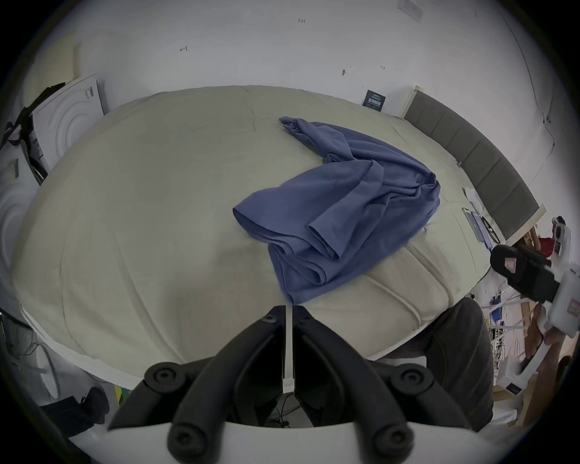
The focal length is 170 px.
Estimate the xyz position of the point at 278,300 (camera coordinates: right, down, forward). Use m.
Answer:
(-0.011, 0.069, 0.165)

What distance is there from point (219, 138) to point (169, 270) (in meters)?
0.274

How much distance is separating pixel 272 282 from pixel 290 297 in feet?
0.079

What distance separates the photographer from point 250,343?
6.6 cm

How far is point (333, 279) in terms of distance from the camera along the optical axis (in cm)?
18.4

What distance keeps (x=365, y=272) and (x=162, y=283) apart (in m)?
0.239

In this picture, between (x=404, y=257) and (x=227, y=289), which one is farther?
(x=404, y=257)

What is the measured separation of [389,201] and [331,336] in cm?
27.2

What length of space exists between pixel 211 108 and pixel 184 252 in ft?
1.562

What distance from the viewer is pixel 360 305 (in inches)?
6.97

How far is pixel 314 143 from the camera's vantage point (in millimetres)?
316

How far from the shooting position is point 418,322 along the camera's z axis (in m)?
0.172

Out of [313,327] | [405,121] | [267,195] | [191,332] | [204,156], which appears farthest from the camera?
[405,121]

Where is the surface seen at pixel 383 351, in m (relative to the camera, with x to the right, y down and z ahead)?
(0.109, 0.139, 0.151)

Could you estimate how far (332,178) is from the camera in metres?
0.243

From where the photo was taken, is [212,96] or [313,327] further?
[212,96]

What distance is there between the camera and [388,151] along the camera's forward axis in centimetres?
32.3

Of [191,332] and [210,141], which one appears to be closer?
[191,332]

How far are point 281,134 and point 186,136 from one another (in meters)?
0.211

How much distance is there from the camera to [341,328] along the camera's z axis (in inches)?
6.31

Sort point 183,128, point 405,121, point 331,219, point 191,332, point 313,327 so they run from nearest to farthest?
1. point 313,327
2. point 191,332
3. point 331,219
4. point 183,128
5. point 405,121

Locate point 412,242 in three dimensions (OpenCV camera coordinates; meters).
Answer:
(0.210, 0.017, 0.247)

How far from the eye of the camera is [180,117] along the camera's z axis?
1.136ft
